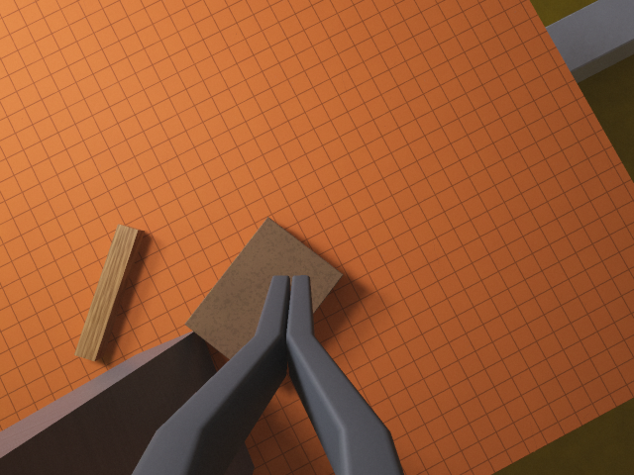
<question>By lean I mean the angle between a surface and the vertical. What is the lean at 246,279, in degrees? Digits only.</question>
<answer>90</answer>
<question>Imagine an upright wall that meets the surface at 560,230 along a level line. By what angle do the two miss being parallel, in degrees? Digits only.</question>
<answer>90</answer>
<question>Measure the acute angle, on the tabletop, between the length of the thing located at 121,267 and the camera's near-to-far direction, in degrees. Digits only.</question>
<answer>16</answer>
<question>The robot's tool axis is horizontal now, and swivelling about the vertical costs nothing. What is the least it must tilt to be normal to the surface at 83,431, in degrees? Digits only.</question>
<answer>0</answer>
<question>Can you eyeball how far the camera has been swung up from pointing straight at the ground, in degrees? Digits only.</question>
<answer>3</answer>
